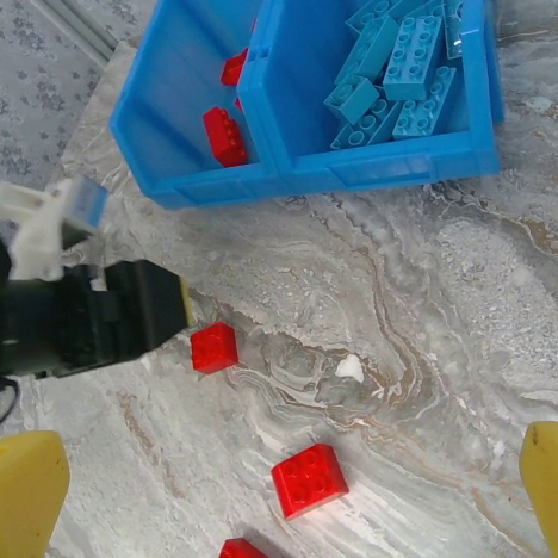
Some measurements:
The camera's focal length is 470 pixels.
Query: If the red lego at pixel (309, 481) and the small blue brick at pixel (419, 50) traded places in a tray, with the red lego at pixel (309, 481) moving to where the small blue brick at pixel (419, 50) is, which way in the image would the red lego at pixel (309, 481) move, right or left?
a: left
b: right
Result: b
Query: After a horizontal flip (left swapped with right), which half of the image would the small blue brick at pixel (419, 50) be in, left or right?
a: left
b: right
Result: a
